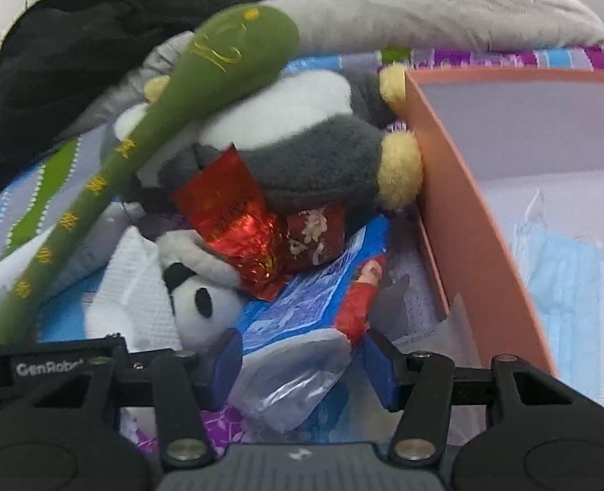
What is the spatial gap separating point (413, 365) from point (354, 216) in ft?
0.559

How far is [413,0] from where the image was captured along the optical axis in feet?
1.567

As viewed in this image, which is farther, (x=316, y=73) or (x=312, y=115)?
(x=316, y=73)

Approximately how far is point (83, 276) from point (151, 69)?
0.315 metres

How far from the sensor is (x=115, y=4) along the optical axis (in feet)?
1.499

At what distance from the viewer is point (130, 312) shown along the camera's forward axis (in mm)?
228

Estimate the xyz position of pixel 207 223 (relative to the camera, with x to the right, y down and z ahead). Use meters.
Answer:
(-0.061, -0.015, 0.248)

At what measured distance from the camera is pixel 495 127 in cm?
29.6

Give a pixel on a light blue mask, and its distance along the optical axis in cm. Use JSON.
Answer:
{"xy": [568, 287], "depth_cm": 23.9}

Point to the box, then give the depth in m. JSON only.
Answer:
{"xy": [468, 213], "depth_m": 0.179}

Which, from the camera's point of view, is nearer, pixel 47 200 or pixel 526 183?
pixel 526 183

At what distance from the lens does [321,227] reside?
0.808 ft

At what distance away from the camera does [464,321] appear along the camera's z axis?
0.198 meters

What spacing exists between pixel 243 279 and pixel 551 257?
223mm

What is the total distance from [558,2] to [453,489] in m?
1.033

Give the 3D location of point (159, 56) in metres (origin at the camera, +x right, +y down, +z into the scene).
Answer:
(-0.198, -0.262, 0.471)

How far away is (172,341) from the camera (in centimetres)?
21.1

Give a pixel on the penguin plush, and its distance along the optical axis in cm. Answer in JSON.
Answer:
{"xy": [311, 150], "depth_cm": 25.8}

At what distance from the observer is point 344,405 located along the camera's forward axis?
0.714 feet
